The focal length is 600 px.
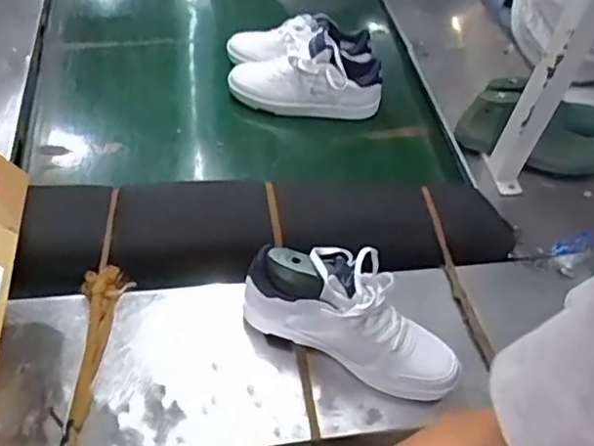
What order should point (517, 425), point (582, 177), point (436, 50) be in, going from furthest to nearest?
point (436, 50) > point (582, 177) > point (517, 425)

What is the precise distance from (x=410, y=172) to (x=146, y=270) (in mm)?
600

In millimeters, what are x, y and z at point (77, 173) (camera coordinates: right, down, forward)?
(-387, -87, 1048)

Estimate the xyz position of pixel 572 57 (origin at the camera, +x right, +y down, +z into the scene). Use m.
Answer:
(0.382, -0.229, 0.837)

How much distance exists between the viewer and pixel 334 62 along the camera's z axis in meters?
1.090

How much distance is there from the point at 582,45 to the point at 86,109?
35.15 inches

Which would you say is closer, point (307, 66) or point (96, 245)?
point (96, 245)

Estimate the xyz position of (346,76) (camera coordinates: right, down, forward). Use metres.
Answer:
(0.091, -0.269, 1.102)

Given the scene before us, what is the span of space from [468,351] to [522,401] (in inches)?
20.22

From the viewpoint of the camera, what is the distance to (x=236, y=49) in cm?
121.0

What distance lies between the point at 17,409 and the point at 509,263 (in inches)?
27.60

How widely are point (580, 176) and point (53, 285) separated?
873mm

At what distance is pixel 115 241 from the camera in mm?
855

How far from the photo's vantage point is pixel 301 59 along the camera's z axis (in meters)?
1.088

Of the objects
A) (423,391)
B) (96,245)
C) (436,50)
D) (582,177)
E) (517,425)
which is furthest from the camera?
(436,50)

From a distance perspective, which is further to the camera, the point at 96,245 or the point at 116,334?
the point at 96,245

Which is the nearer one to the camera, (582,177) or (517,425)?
(517,425)

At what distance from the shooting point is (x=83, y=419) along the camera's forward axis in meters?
0.684

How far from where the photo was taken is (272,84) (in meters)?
1.127

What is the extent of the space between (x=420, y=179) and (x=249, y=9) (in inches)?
25.36

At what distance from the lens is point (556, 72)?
0.853 metres

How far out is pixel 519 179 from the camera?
1025mm

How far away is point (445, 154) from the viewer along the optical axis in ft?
3.846
